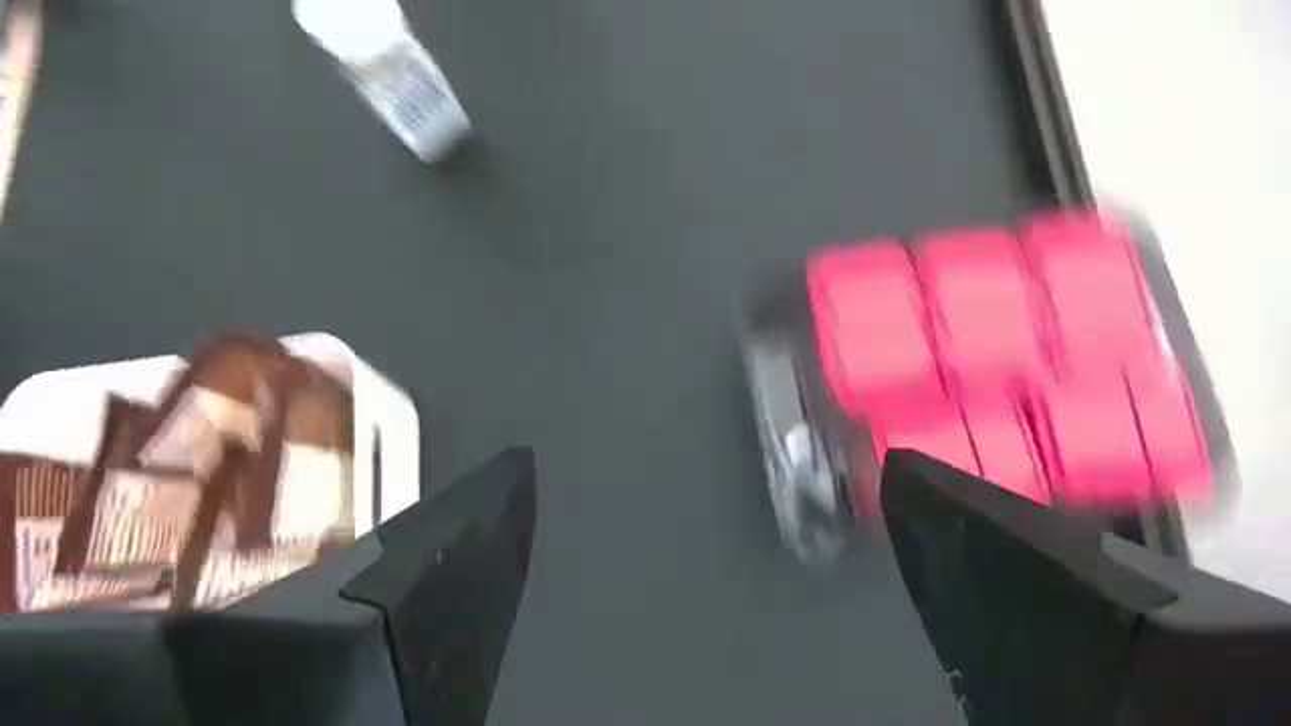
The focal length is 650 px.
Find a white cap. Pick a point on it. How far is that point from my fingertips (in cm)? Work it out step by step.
Where the fingertips would meet: pixel (711, 477), depth ≈ 10.9 cm
White cap: pixel (356, 29), depth ≈ 34.5 cm
Forward = object depth − fingertip depth = 34.5 − 10.9 = 23.6 cm
Right of the fingertips ≈ -16.7 cm
Down from the fingertips ≈ -19.9 cm
Distance = √(forward² + right² + down²) = √(23.6² + (-16.7)² + (-19.9)²) = 35.1 cm
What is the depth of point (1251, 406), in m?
0.35
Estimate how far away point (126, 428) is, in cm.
28.4
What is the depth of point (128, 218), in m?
0.45
